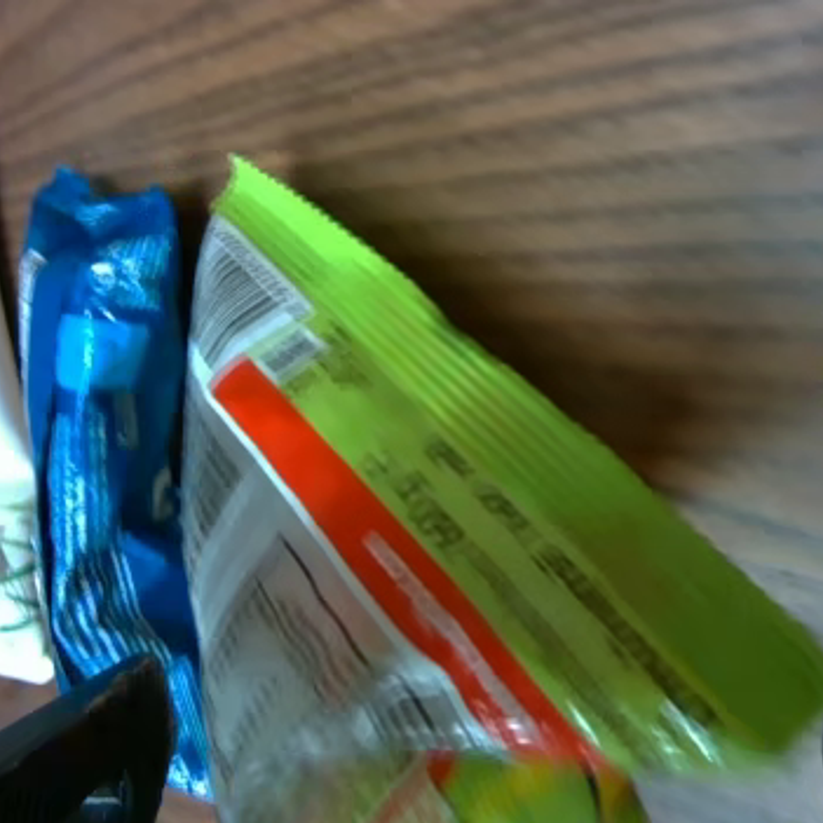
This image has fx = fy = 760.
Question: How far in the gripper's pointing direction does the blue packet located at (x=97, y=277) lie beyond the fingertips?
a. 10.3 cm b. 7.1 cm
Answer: a. 10.3 cm

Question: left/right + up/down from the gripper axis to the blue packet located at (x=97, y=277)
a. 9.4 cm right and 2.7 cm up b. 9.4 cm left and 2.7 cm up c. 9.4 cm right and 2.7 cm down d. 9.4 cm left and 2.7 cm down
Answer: b. 9.4 cm left and 2.7 cm up

